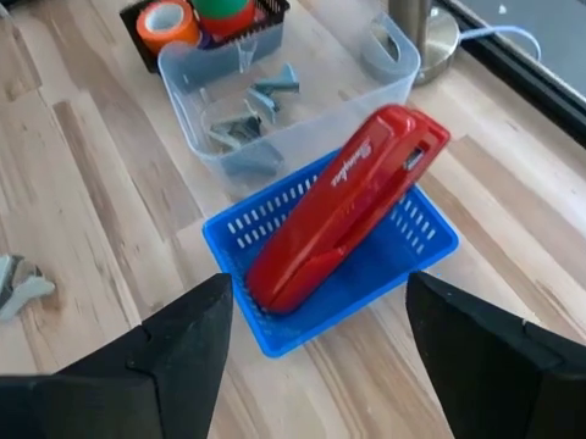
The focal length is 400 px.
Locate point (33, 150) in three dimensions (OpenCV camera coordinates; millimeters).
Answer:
(-282, -75, 425)

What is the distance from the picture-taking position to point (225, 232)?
308 mm

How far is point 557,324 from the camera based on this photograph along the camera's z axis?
29.7cm

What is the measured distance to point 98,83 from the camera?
456mm

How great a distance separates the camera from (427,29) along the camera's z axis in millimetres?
384

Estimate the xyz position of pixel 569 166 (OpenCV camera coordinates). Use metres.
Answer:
(0.242, -0.047, 0.348)

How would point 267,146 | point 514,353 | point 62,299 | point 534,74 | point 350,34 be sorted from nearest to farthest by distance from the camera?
point 514,353 < point 267,146 < point 62,299 < point 534,74 < point 350,34

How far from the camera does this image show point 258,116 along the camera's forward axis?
0.366m

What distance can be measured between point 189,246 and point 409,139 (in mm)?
215

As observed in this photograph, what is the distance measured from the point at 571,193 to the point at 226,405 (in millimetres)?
333

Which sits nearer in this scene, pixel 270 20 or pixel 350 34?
pixel 270 20

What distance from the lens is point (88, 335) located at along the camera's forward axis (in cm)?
33.3

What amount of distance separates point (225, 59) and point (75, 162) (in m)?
0.190

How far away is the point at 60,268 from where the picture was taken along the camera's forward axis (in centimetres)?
36.2

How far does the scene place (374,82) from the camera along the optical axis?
41.1 centimetres

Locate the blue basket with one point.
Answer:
(427, 250)

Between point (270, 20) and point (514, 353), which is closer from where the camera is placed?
point (514, 353)

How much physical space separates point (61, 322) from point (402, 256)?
296 millimetres
